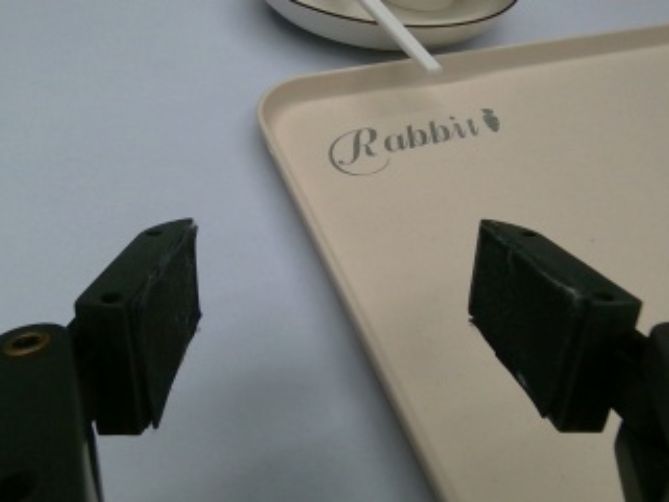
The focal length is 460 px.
From the lens, the point at (x=143, y=369) is about 73 millimeters away.
Along the camera's viewing axis, the point at (x=596, y=339) is 77 millimeters out.
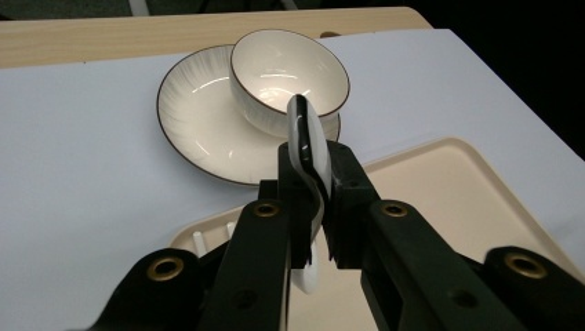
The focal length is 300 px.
From the lens, the point at (x=377, y=47) is about 464 millimeters away.
Along the camera's viewing axis, the point at (x=137, y=25) is 394 millimeters out.
